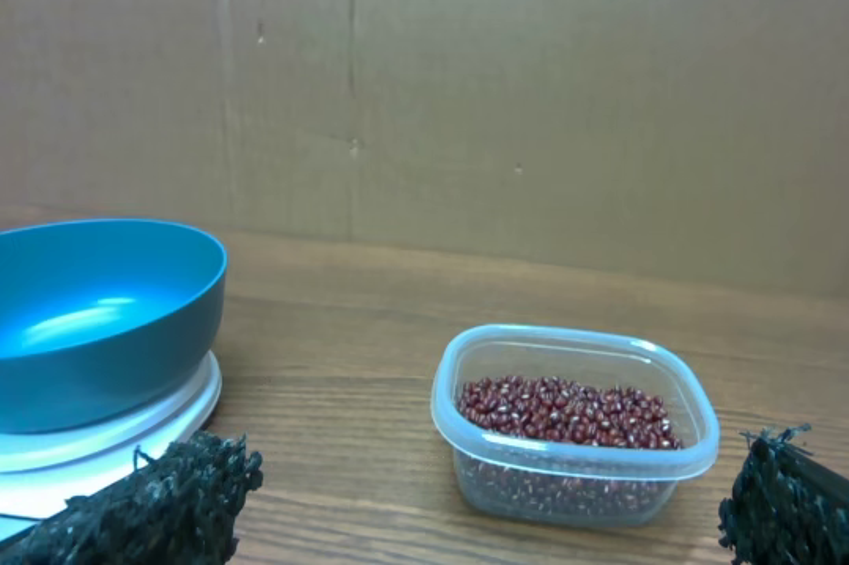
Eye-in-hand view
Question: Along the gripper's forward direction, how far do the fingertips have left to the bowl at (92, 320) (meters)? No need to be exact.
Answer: 0.23 meters

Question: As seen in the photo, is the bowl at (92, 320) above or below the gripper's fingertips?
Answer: above

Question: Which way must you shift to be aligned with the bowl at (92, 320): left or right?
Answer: left

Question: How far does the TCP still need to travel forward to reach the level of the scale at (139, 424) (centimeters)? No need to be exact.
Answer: 15 centimeters

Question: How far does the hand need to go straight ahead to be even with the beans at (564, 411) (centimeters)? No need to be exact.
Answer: 18 centimeters

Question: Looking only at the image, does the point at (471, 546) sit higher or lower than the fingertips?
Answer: lower

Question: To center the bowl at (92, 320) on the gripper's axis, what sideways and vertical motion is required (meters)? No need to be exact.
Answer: left by 0.28 meters, down by 0.10 meters

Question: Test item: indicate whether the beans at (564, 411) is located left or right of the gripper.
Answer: right

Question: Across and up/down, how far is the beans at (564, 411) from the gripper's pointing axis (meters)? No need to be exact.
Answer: right by 0.04 meters, down by 0.13 meters

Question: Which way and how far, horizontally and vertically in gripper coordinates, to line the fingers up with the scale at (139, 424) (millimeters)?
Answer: left by 202 millimeters, down by 122 millimeters

